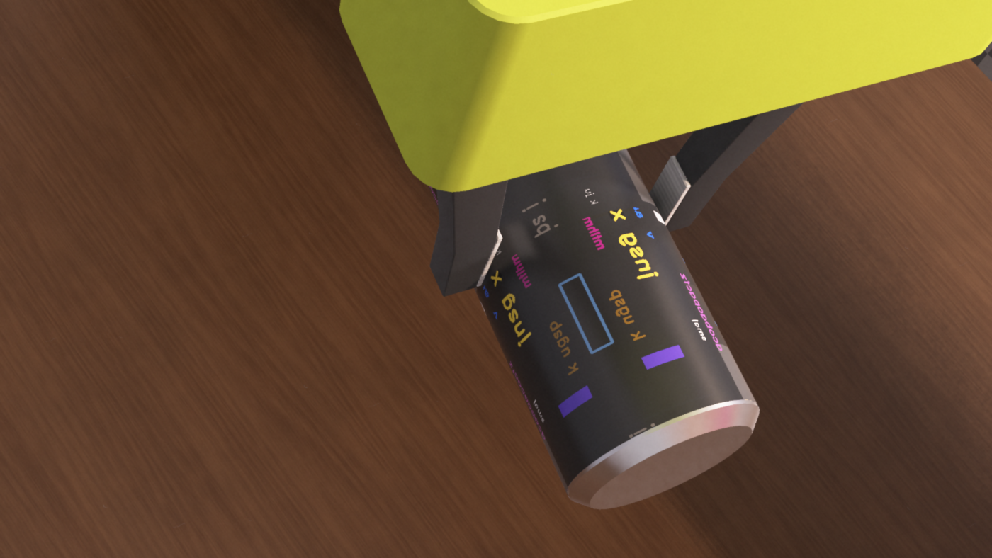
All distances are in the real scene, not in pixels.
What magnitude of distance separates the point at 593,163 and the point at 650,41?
12.4 cm

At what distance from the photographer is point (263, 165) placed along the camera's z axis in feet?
4.794

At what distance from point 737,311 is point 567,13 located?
1.261 meters

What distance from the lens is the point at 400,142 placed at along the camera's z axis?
0.990ft

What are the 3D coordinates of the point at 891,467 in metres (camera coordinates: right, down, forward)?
(0.365, 0.174, 1.455)

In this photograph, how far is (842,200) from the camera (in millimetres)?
1586

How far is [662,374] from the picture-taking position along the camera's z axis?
1.239 feet

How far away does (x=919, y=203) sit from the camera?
1606 millimetres

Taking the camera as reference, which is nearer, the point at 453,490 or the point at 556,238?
the point at 556,238

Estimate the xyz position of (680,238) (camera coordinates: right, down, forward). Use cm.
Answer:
(17.9, -3.9, 152.3)

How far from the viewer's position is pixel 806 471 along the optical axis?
4.702 ft

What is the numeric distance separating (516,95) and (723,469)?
1176 millimetres

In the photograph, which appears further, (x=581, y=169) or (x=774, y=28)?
(x=581, y=169)

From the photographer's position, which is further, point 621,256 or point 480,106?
point 621,256

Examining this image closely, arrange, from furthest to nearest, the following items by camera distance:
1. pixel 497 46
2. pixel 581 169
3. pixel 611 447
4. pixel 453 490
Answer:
pixel 453 490 > pixel 581 169 > pixel 611 447 > pixel 497 46

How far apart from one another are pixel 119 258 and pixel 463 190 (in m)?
1.132

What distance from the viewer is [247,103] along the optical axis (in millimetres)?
1489

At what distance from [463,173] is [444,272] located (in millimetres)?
102

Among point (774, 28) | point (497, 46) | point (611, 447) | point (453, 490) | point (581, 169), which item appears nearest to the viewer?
point (497, 46)

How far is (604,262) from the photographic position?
1.277 ft

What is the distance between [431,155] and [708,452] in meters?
0.141

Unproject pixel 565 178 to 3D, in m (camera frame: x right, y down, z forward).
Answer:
(0.018, -0.026, 0.398)

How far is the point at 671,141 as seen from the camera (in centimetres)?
157.5
